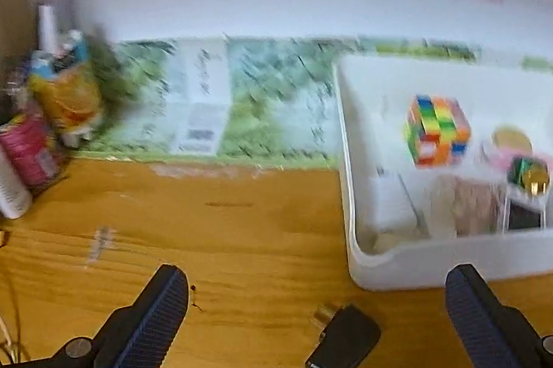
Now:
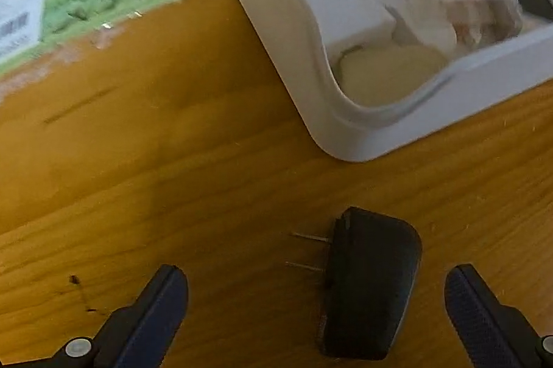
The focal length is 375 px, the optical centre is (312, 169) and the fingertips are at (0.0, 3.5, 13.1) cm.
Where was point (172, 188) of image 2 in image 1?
[267, 267]
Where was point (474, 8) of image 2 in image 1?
[475, 222]
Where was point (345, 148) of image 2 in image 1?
[359, 278]
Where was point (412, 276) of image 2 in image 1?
[366, 347]
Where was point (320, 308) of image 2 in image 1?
[313, 348]
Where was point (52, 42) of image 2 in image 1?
[224, 160]
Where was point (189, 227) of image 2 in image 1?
[268, 289]
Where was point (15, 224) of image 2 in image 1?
[165, 246]
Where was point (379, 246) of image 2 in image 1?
[354, 327]
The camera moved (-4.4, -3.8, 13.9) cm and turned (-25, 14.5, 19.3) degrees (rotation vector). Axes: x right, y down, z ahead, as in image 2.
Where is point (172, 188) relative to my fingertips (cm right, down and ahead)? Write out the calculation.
Match in image 1: (267, 267)
Lens distortion: too large to triangulate
Depth ≈ 16.7 cm
Right of the camera ≈ -6.6 cm
Down from the camera ≈ 0.9 cm
Offset = (right, down, depth) − fingertips = (-6.6, 0.9, 16.7) − (0.0, 3.5, 13.1) = (-6.6, -2.6, 3.6) cm
Would the fingertips close on that exact spot? no
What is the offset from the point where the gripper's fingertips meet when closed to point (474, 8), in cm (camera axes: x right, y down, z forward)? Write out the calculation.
Match in image 1: (475, 222)
Lens distortion: noticeable, but triangulation still works here
Without the rotation = (475, 222) rotated by (25, -14.5, -19.3) degrees = (358, 18)
Parallax in x = 358 − 474 = -116 px
Pixels from centre = 358 − 312 = 46 px
Depth = (focal length × move right − pixels from centre × move ahead) ÷ parallax = (375 × (-4.4) − 46 × 13.9) ÷ (-116) = (-1650 − 639.4) ÷ (-116) = -2289.4 ÷ (-116) = 19.7 cm
Right of the camera ≈ 9.8 cm
Down from the camera ≈ -9.7 cm
Offset = (right, down, depth) − fingertips = (9.8, -9.7, 19.7) − (0.0, 3.5, 13.1) = (9.8, -13.2, 6.6) cm
Would the fingertips close on that exact spot? no
